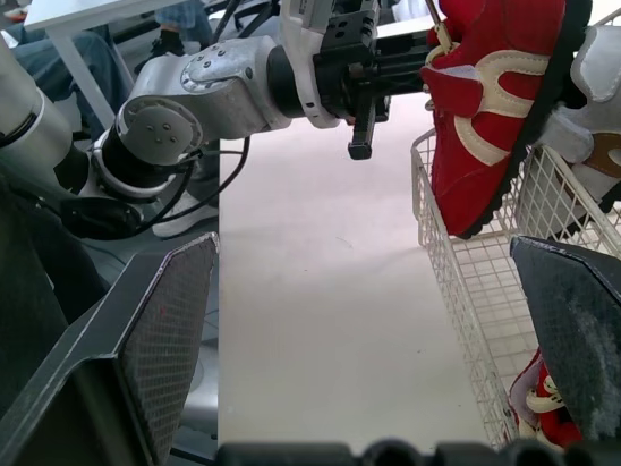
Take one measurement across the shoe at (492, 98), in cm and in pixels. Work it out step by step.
Real span ≈ 5.8 cm
Endpoints: (429, 87), (550, 109)
Apparent span = √((550 − 429)² + (109 − 87)²) = 123 px
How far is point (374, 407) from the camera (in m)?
0.30
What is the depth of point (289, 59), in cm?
25.8
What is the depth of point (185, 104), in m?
0.29
